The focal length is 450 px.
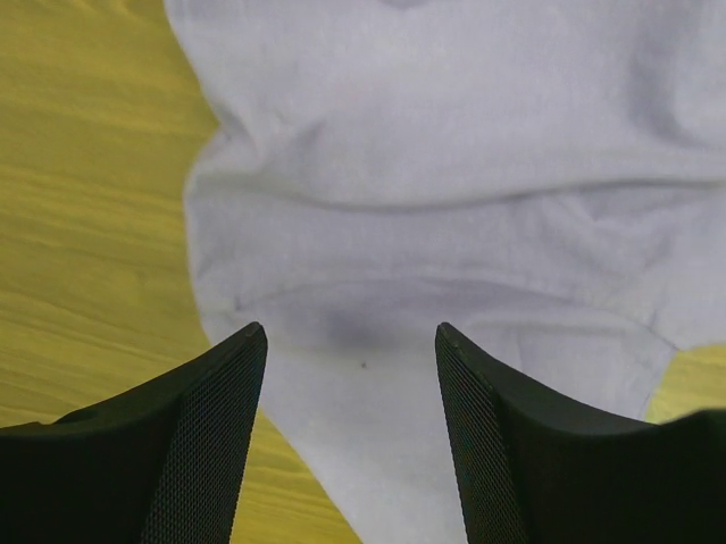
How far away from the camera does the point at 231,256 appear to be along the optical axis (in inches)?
8.72

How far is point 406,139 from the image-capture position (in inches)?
8.12

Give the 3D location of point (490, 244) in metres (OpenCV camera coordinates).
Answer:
(0.059, -0.013, 0.206)

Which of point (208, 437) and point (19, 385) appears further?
point (19, 385)

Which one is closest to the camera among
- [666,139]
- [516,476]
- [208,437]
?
[516,476]

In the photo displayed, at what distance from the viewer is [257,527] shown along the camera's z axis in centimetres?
23.5

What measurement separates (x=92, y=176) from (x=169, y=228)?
4.9cm

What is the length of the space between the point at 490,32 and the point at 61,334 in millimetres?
263

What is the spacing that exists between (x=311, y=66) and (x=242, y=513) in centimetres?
23.0

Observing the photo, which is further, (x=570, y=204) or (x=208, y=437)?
(x=570, y=204)

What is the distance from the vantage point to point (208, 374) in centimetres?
10.0

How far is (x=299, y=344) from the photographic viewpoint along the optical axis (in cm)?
22.2

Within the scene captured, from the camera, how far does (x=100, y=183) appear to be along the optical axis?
0.226 meters

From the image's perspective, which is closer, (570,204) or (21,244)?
(570,204)

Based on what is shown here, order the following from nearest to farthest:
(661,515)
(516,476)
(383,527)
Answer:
1. (661,515)
2. (516,476)
3. (383,527)

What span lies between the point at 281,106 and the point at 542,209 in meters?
0.131

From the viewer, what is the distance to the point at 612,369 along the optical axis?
0.672 ft

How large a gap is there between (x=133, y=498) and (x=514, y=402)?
6.5 cm

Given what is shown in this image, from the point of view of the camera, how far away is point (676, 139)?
193mm

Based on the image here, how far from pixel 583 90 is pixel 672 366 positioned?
0.132 meters

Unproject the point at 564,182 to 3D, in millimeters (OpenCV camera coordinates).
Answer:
(91, -41, 200)

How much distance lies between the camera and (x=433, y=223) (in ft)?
0.683

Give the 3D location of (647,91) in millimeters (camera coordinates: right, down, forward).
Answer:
(124, -79, 192)
